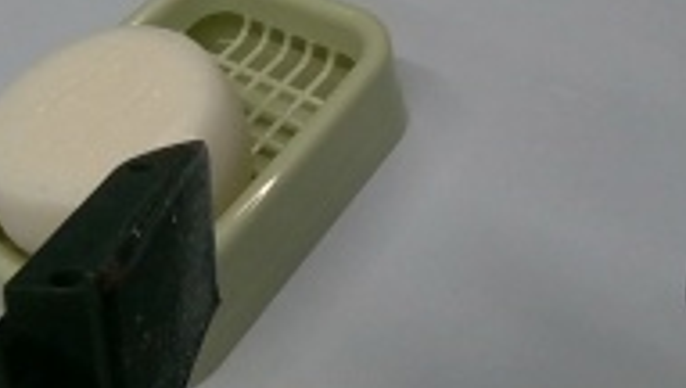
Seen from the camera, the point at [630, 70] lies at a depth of 244 millimeters.
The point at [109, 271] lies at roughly 75 millimeters from the camera.
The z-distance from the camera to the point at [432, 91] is 252 millimeters.
